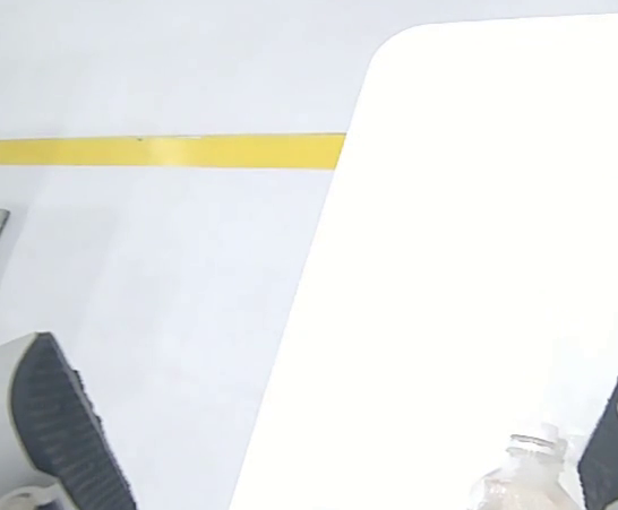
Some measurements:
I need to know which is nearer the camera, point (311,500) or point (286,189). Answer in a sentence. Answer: The nearer one is point (311,500).
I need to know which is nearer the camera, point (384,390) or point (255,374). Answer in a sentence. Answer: The nearer one is point (384,390).
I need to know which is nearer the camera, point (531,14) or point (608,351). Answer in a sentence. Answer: The nearer one is point (608,351).
